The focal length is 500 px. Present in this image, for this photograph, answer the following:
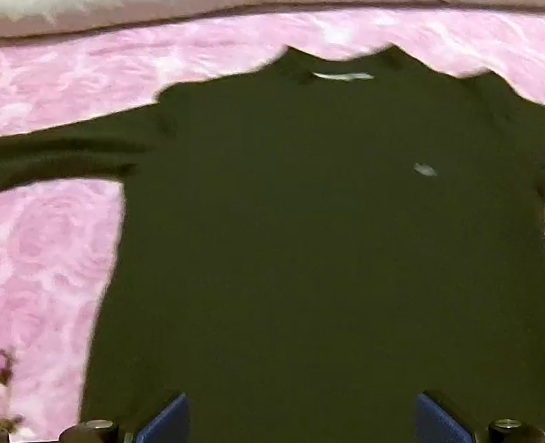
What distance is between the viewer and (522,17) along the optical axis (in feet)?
2.44

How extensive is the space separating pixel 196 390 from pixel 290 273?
15.6cm

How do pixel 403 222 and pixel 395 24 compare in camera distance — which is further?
pixel 395 24

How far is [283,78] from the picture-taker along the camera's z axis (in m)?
0.71

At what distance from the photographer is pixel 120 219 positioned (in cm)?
58.0

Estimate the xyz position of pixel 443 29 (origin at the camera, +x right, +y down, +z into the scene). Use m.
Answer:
(0.279, -0.324, 0.748)

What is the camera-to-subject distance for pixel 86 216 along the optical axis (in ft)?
1.94

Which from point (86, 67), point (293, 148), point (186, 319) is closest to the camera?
point (186, 319)

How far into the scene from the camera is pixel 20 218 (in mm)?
608

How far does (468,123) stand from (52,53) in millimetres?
748

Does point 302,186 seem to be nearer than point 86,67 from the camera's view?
Yes

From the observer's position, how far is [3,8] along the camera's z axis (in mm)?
847

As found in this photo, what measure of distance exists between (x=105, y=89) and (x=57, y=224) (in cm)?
27.8

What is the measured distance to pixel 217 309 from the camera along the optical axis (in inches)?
19.49

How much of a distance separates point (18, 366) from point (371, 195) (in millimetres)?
435

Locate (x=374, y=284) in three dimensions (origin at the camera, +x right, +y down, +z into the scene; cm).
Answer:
(10.4, 6.3, 49.3)

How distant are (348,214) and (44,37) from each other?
745 millimetres

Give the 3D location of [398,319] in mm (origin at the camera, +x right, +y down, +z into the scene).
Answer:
(123, 94, 467)

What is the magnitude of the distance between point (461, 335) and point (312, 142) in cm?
30.3

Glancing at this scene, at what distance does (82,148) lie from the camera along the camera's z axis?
64.8cm

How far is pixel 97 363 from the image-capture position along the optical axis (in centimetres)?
45.5

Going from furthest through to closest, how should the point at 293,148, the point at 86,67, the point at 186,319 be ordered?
the point at 86,67
the point at 293,148
the point at 186,319
